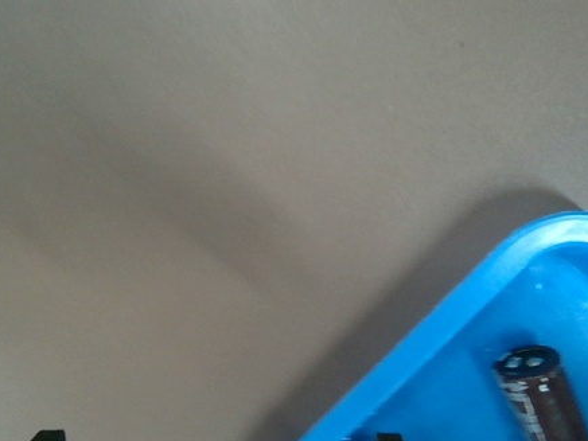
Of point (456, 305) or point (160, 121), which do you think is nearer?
point (456, 305)

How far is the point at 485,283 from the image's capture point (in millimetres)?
224

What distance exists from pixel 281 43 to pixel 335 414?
176 mm

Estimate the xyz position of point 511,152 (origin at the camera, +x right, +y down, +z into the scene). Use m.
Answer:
(0.099, -0.030, 0.248)

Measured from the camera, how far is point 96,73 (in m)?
0.262

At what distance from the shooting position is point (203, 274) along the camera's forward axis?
10.79 inches

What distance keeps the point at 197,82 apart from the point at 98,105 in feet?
0.175

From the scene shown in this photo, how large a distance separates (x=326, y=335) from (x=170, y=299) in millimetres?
86

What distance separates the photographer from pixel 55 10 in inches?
10.16

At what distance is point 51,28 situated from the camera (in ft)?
0.852

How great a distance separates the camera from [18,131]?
0.889 feet

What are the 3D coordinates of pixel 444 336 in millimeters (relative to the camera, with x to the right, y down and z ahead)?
(65, 51, 229)

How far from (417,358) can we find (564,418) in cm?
7.2

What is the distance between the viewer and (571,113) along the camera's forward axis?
243mm

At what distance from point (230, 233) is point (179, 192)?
0.034m

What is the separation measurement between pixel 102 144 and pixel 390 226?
0.152 m

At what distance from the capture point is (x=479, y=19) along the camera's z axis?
241 mm

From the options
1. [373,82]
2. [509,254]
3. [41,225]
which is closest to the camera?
[509,254]

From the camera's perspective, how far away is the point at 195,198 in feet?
0.877

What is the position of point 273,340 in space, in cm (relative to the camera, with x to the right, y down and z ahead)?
(-1.1, 6.5, 27.6)

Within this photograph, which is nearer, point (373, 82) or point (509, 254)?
point (509, 254)

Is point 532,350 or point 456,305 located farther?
point 532,350

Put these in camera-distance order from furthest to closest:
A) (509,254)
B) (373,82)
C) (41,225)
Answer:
1. (41,225)
2. (373,82)
3. (509,254)
